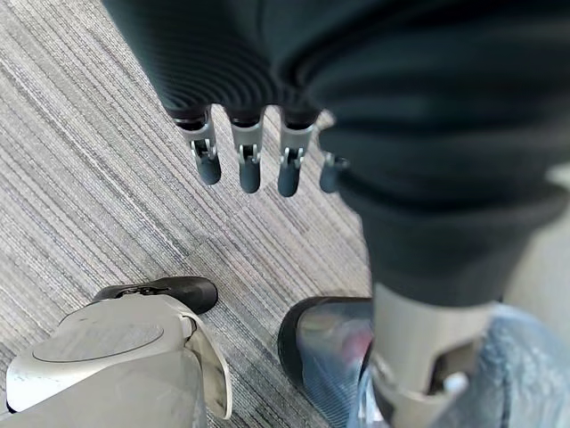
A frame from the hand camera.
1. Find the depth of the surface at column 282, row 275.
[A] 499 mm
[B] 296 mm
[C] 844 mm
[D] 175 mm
[A] 499 mm
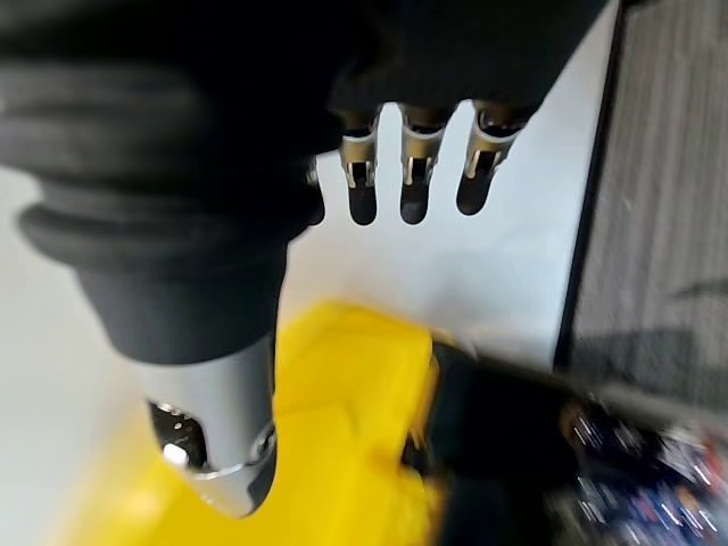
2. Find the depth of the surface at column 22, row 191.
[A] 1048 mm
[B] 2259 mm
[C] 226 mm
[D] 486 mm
[C] 226 mm
